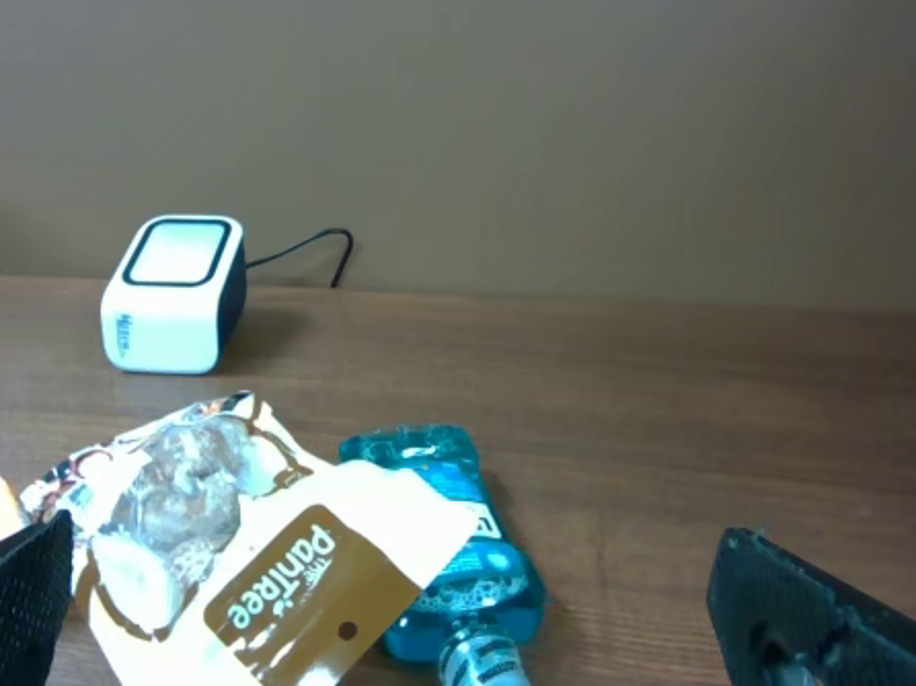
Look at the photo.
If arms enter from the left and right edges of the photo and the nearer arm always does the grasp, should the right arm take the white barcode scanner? No.
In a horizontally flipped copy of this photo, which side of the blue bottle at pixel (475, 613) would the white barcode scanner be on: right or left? Right.
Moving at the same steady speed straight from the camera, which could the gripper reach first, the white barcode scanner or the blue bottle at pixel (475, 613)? The blue bottle.
